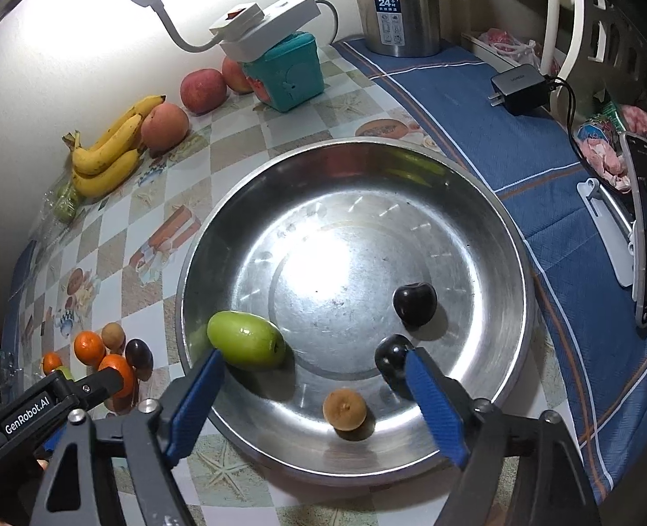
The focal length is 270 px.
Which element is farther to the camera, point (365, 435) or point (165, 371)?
point (165, 371)

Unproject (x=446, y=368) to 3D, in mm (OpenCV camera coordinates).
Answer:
(77, 65, 148)

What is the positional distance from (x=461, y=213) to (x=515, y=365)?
0.110m

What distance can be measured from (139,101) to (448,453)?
518mm

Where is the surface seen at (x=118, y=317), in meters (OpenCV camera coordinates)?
(-0.216, 0.054, 0.222)

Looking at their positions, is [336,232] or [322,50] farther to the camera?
[322,50]

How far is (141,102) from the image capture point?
0.983 feet

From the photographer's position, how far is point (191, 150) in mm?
301

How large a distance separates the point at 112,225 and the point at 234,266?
0.237 m

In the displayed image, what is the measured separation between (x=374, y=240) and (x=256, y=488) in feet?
0.660

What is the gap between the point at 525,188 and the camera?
18.7 cm

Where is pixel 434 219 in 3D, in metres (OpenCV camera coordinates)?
(0.083, -0.034, 0.190)

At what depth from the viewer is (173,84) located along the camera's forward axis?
13.32 inches

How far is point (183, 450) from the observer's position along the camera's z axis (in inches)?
2.26

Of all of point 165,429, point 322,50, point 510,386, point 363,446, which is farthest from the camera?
point 322,50

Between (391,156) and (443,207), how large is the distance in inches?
2.16

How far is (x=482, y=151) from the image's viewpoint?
0.212 metres

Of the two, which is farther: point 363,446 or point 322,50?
point 322,50

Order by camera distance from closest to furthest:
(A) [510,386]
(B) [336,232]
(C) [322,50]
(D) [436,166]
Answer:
1. (A) [510,386]
2. (D) [436,166]
3. (B) [336,232]
4. (C) [322,50]

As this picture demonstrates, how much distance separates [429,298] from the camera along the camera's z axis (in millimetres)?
150

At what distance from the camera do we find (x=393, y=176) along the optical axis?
0.201 metres

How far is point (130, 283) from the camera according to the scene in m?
0.235

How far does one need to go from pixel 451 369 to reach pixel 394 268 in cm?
7.8
